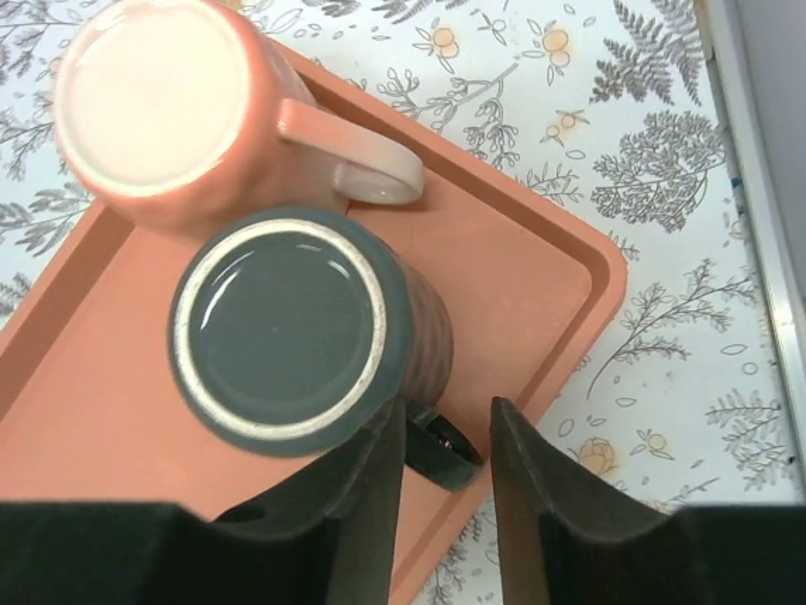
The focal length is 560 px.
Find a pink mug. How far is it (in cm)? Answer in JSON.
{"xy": [189, 124], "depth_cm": 18.1}
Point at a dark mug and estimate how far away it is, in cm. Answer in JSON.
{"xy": [302, 325], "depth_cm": 17.6}
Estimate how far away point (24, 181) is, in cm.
30.9
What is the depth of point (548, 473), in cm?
9.2
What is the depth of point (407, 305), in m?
0.174
